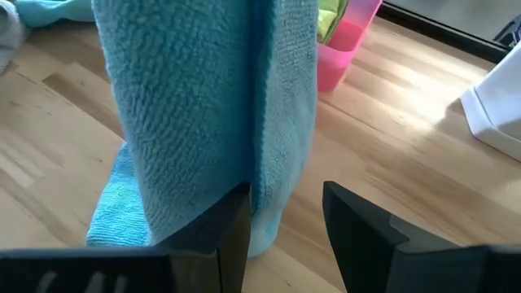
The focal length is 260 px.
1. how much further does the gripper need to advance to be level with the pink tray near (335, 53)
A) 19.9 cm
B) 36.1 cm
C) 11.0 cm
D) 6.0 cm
A)
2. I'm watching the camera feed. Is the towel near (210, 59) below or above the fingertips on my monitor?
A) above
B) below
A)
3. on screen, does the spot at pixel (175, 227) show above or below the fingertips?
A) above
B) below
B)
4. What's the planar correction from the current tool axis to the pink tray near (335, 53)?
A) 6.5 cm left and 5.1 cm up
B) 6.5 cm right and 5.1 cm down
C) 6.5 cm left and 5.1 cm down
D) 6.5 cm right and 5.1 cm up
D)
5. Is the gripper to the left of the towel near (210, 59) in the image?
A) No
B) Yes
A)
